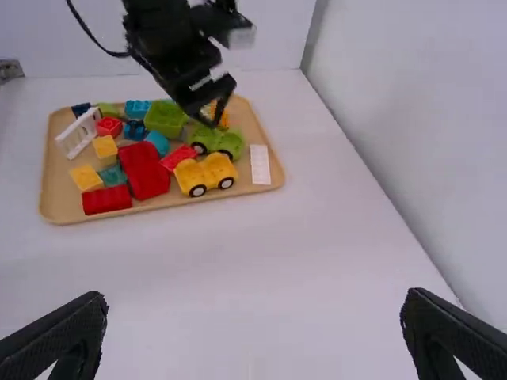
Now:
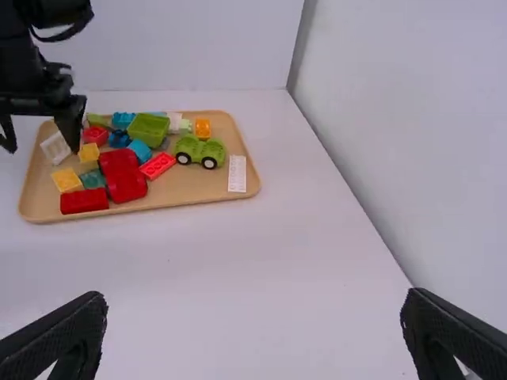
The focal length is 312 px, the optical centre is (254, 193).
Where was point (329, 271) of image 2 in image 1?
[361, 266]
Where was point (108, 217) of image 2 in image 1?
[131, 216]
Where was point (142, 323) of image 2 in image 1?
[179, 327]
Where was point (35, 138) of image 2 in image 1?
[46, 131]
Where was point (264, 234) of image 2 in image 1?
[293, 229]
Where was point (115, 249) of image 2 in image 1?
[143, 250]
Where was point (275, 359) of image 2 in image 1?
[314, 359]
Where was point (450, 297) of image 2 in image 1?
[484, 291]
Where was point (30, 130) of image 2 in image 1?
[40, 122]
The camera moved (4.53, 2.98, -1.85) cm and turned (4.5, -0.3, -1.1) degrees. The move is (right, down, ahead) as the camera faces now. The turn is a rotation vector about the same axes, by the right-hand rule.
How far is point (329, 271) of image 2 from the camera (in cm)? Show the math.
Match in image 1: (361, 266)
Lens distortion: small
With the camera's turn undone = (361, 266) rotated by (-4.5, 0.3, 1.1) degrees = (364, 295)
Disparity in x = 364 - 329 = 35 px
Pixels from centre = 364 - 254 = 110 px
Depth = (focal length * move right - pixels from centre * move ahead) / disparity = (312 * 4.53 - 110 * (-1.85)) / 35 = (1413.36 - (-203.5)) / 35 = 1616.86 / 35 = 46.2 cm
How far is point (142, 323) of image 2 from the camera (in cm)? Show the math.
Match in image 1: (179, 327)
Lens distortion: small
With the camera's turn undone = (179, 327) rotated by (-4.5, 0.3, 1.1) degrees = (175, 355)
Disparity in x = 175 - 142 = 33 px
Pixels from centre = 175 - 254 = -79 px
Depth = (focal length * move right - pixels from centre * move ahead) / disparity = (312 * 4.53 - (-79) * (-1.85)) / 33 = (1413.36 - 146.15) / 33 = 1267.21 / 33 = 38.4 cm
